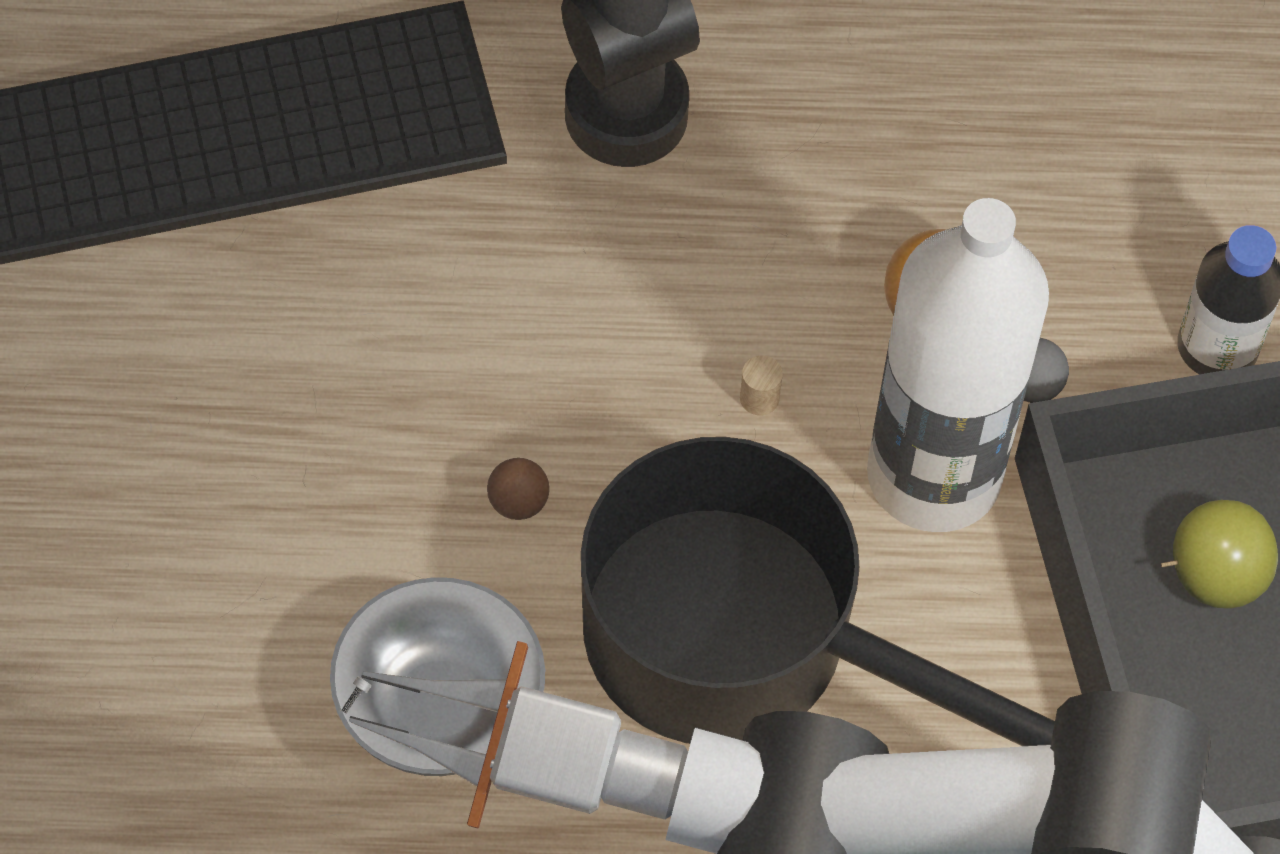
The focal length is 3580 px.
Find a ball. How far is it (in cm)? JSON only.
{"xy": [518, 488], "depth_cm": 225.9}
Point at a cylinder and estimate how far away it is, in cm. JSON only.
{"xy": [761, 385], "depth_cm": 230.4}
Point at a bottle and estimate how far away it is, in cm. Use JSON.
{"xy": [956, 371], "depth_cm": 211.0}
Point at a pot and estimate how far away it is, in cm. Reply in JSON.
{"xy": [741, 597], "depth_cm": 226.5}
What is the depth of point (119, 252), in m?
2.38
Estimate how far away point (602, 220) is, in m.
2.40
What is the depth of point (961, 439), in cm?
218.3
